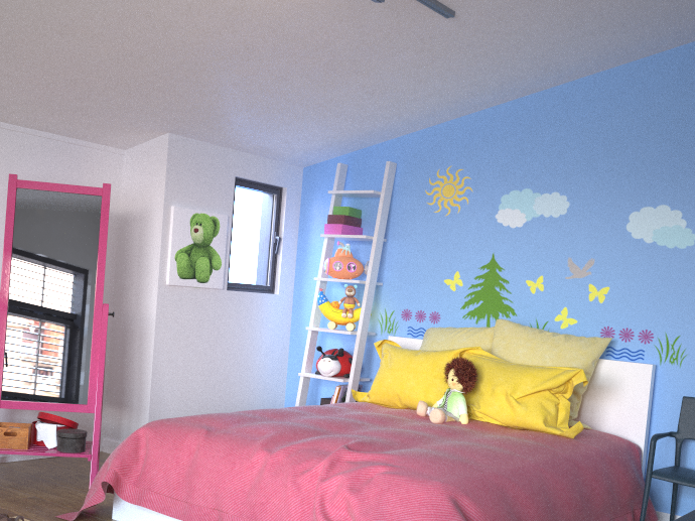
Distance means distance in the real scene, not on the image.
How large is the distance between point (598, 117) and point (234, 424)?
101 inches

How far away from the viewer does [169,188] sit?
4.98 metres

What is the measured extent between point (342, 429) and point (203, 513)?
0.74m

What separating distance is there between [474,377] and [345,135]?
1833 millimetres

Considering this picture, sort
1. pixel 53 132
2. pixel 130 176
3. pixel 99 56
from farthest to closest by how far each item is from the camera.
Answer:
pixel 130 176
pixel 53 132
pixel 99 56

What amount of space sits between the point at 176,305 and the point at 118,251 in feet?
1.58

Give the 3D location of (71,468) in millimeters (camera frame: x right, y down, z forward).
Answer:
(-1463, 1094, 4571)

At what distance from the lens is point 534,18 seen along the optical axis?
4090 millimetres

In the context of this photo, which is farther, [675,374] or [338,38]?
[675,374]

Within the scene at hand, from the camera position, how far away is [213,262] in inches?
207

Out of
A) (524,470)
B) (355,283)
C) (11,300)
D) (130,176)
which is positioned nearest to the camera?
(524,470)

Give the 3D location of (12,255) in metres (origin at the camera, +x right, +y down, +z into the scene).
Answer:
(-1.63, -0.03, 4.28)

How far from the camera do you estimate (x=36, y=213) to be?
4.33 meters

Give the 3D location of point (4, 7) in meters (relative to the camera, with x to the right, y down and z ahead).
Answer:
(-1.29, -0.95, 3.39)

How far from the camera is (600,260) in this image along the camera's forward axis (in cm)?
475

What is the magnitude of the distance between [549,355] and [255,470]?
1873 mm

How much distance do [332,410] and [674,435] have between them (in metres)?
1.65

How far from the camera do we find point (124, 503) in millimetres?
3617

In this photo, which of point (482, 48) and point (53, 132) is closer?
point (482, 48)

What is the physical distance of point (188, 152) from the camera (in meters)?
5.09

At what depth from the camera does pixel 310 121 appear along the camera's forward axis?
507 cm

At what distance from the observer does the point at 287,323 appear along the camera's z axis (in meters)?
5.88

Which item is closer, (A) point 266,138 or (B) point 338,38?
(B) point 338,38
